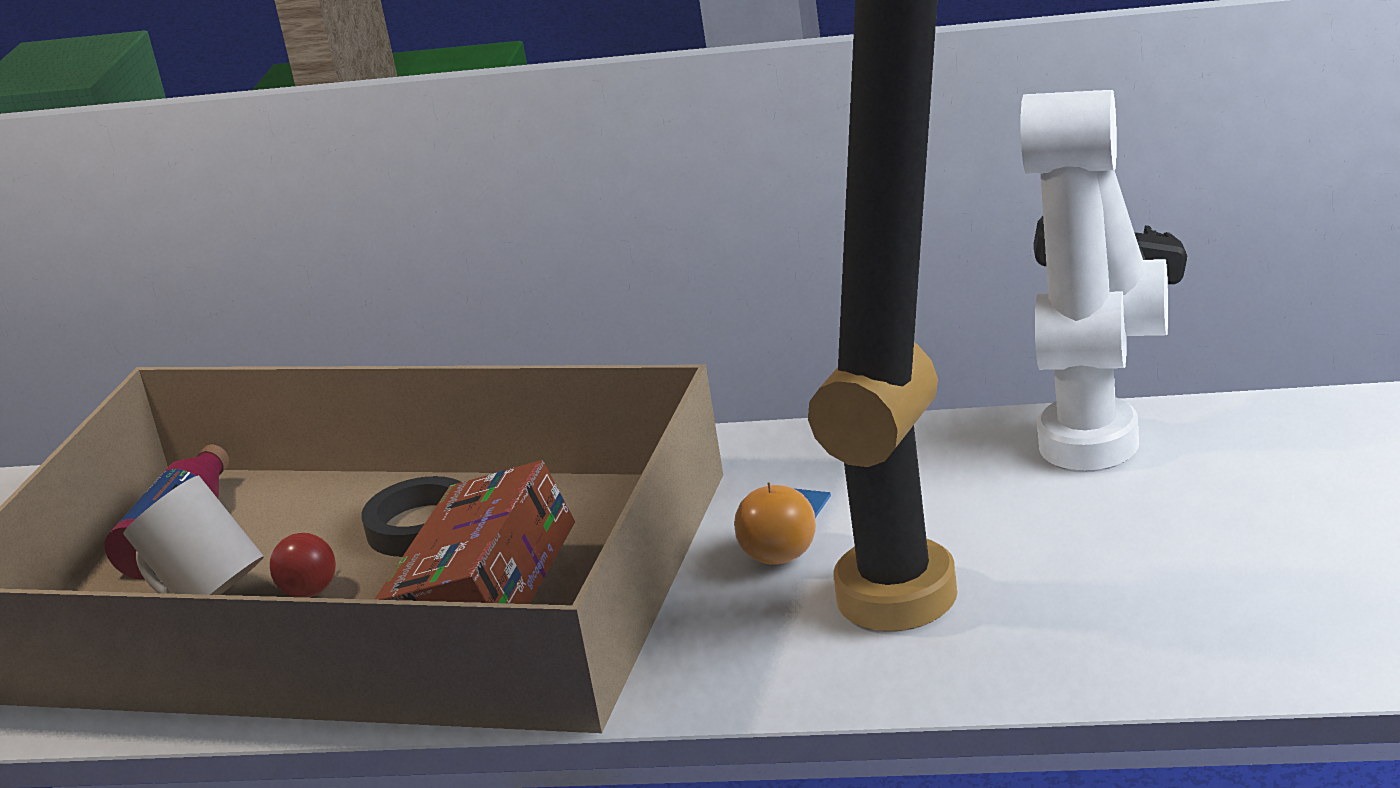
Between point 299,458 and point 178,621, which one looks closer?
point 178,621

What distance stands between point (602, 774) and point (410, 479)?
0.838 metres

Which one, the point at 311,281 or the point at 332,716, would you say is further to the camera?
the point at 311,281

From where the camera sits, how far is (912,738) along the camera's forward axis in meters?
1.702

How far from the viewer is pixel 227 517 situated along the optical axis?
77.48 inches

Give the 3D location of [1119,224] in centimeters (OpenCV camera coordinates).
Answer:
(37.1, -15.0, 192.7)

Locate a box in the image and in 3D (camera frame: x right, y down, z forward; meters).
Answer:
[486, 541], at (-0.181, 0.125, 1.853)

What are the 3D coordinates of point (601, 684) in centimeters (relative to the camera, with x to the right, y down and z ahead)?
(-7.9, 23.3, 174.9)

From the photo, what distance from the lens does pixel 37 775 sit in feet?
6.030

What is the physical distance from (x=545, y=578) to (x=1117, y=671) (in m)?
0.528

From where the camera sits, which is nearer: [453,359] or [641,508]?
[641,508]

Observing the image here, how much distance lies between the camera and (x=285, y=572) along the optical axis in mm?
1959

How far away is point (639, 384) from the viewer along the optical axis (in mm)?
2052

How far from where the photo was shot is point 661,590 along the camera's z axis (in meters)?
1.900

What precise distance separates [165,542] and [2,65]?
2.795m

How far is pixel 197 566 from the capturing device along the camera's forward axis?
193.5cm

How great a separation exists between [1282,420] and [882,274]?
0.549 meters

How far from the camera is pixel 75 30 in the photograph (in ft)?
20.435
